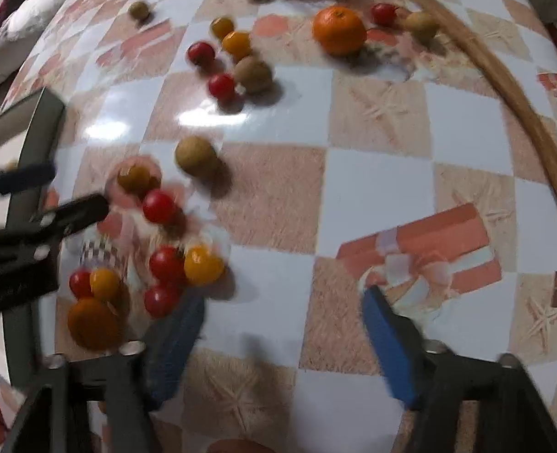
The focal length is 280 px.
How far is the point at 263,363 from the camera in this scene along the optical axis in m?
0.143

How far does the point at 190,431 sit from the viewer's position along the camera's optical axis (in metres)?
0.139

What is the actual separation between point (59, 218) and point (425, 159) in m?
0.204

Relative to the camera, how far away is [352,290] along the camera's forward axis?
0.470ft

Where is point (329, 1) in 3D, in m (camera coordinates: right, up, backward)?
(0.043, 0.195, -0.184)

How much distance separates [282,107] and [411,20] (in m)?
0.126

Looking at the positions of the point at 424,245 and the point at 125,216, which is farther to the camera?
the point at 125,216

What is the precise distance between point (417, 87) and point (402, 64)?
2.3 cm

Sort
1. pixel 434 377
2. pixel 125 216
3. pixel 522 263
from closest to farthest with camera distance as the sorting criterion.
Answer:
pixel 434 377, pixel 522 263, pixel 125 216

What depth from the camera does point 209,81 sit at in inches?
6.50

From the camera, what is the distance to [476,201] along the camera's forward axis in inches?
5.50

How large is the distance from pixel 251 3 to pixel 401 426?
34.1 centimetres

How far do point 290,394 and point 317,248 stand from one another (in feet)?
0.276

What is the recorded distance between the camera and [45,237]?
9.5cm

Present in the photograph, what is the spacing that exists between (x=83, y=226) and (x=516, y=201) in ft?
0.847

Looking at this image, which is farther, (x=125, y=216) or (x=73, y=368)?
(x=125, y=216)

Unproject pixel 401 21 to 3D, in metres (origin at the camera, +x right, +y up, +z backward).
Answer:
(0.102, 0.169, -0.171)

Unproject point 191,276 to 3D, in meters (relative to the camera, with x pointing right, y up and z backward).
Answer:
(-0.046, -0.026, -0.142)

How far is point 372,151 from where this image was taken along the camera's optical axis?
155 mm

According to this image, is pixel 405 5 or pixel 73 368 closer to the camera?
pixel 73 368

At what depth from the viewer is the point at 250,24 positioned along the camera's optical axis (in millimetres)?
190

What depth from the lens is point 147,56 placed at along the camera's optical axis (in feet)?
0.661

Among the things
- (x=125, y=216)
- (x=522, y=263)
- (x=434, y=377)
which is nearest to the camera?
(x=434, y=377)
